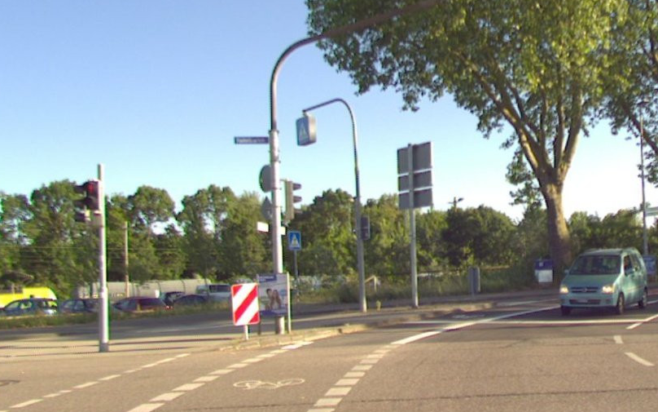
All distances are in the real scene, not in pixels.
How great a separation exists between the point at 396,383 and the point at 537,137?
31.7m

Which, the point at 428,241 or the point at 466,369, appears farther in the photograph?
the point at 428,241

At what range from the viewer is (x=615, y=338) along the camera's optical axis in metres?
14.0

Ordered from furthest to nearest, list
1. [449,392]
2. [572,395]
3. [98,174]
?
[98,174] > [449,392] > [572,395]

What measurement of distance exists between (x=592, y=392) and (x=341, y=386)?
3061 mm

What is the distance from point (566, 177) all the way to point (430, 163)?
16.5 meters

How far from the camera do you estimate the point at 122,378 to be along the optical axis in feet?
39.5

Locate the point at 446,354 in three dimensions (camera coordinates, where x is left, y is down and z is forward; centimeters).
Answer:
(-188, 229, 1270)

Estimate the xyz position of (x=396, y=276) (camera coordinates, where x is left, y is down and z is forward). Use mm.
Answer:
(-3519, 3505, 41753)

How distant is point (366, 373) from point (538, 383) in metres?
2.67

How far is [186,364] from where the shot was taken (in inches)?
526

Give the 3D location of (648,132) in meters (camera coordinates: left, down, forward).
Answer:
(-17.03, -3.91, 41.71)

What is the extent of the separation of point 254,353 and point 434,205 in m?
9.73

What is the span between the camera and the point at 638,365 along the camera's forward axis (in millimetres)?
10176

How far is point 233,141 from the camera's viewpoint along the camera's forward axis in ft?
58.4

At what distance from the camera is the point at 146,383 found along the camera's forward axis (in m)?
11.0

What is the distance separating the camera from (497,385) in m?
9.22

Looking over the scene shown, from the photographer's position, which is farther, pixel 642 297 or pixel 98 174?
pixel 642 297

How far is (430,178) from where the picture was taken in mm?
23370

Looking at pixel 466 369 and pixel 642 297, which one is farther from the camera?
pixel 642 297

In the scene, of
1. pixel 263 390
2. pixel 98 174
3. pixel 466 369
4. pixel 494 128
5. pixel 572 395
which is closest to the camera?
pixel 572 395

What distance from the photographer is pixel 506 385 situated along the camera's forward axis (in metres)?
9.11

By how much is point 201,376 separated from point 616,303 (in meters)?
11.8
